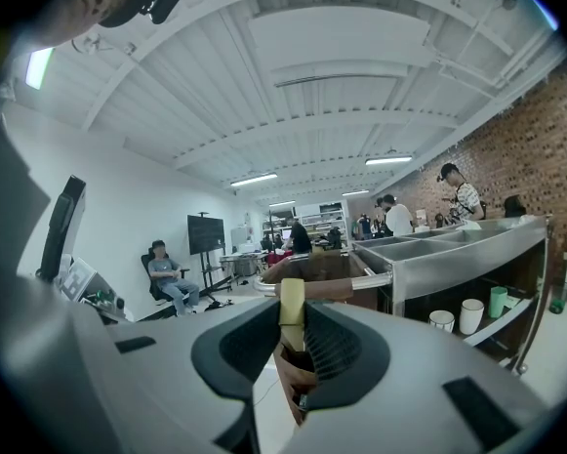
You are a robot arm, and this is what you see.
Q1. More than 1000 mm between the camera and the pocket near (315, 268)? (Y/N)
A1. N

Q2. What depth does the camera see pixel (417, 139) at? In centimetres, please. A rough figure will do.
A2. 233 cm

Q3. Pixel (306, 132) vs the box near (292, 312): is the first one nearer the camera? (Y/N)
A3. N

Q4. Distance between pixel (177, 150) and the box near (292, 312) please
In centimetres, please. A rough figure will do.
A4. 373 cm

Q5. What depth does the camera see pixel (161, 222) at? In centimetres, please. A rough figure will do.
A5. 248 cm

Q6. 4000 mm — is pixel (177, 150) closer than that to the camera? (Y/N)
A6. Y

